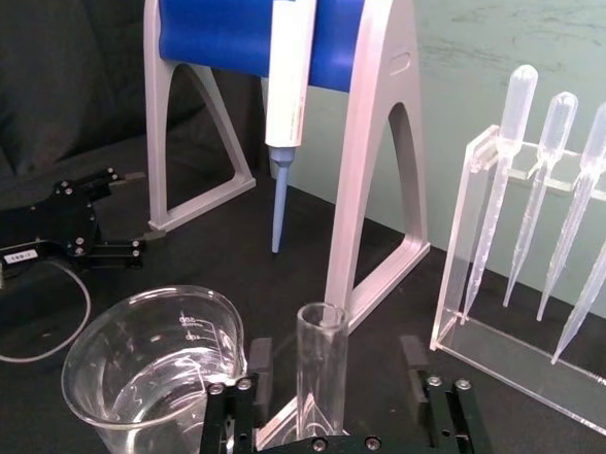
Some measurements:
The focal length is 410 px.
- From this vantage point, how far off is the point at 60,312, in cm?
- Roughly 42.3 cm.
- Measure the point at 332,93 to the point at 60,312, straight line. Use cm.
- ~67.1 cm
- What's the camera's distance to the point at 332,93, in cm?
- Around 87.5 cm.
- What's the z-distance of the point at 527,385 from the camera, in cm?
- It's 31.3 cm away.
- nearer the camera? the point at 533,251 or the point at 342,56
- The point at 342,56, by the look of it.
- Say the depth of the point at 578,31. Use cm.
- Somewhere near 52.1 cm.
